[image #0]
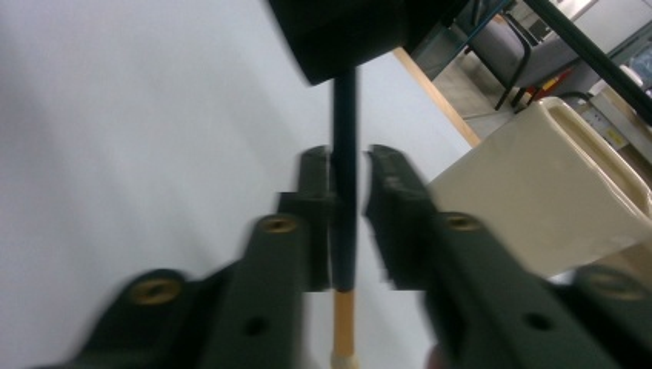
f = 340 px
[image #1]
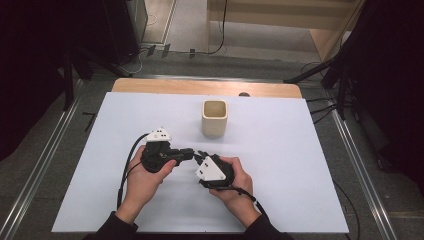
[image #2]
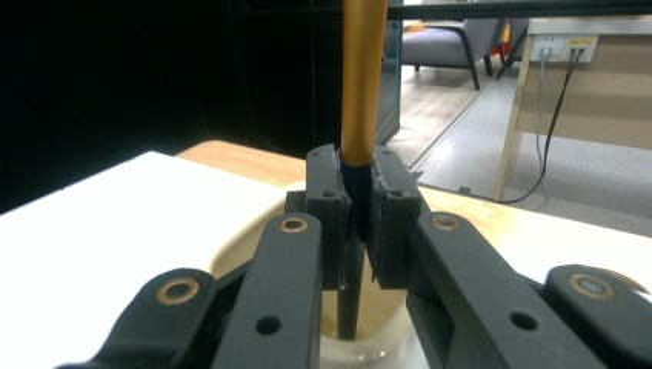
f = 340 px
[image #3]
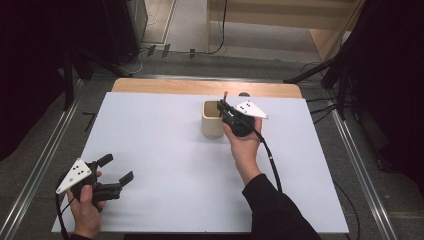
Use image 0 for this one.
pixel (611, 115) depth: 117.3cm
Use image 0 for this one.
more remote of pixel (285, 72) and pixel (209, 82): pixel (285, 72)
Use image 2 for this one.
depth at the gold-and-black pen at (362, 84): 8.7cm
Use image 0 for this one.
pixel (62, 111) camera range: 15.1cm
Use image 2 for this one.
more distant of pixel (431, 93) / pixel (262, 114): pixel (431, 93)
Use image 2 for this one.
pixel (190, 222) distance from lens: 33.2cm
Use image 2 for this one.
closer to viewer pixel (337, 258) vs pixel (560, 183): pixel (337, 258)
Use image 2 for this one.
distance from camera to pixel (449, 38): 286.8cm
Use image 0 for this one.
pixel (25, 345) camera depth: 10.3cm
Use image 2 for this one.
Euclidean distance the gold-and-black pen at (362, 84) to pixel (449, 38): 321.9cm
